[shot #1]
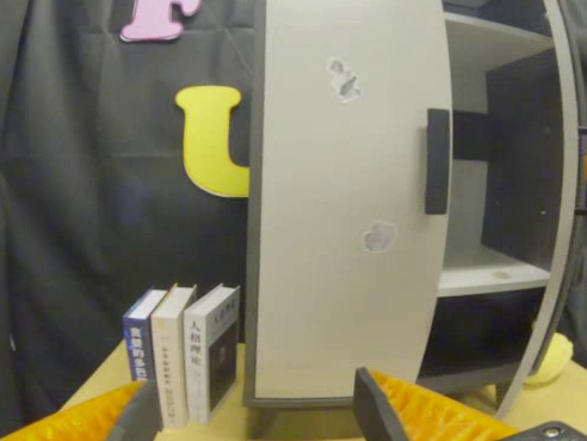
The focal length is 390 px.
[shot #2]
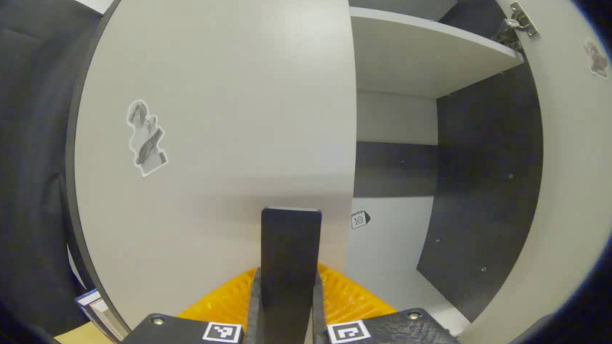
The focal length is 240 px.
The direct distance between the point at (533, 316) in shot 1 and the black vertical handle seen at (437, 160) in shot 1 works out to 45.6 centimeters.
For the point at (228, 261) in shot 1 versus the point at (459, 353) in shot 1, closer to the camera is the point at (459, 353) in shot 1.
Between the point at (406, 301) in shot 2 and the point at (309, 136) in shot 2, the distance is 41.5 centimeters.
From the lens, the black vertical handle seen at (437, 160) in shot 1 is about 47.7 centimeters away.
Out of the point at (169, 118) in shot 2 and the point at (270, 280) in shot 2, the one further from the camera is the point at (169, 118) in shot 2.
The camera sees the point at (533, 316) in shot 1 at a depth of 63.6 centimeters.
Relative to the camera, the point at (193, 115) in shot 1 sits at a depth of 94.8 centimeters.
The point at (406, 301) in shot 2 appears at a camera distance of 34.8 centimeters.
